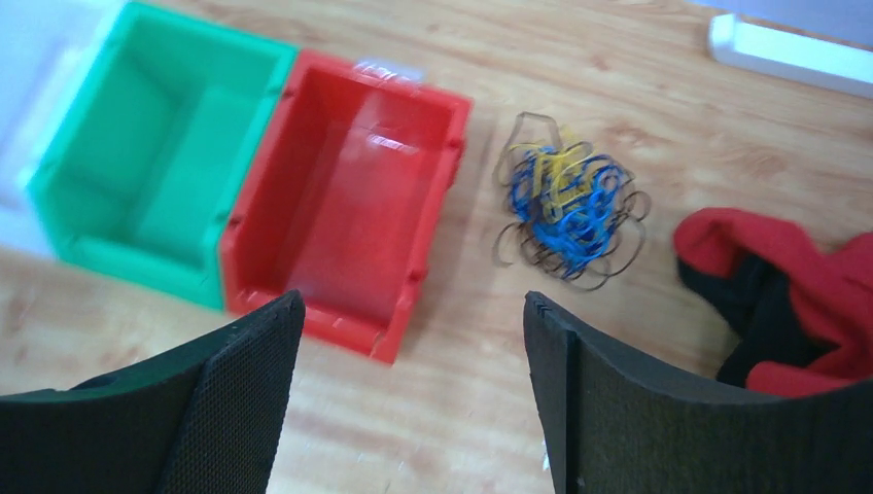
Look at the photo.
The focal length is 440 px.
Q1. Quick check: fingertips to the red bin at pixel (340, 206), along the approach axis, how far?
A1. 16.6 centimeters

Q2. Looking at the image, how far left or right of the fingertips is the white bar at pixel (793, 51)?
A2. right: 31.3 centimeters

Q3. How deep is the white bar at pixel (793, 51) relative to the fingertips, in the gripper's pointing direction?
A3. 28.7 centimeters

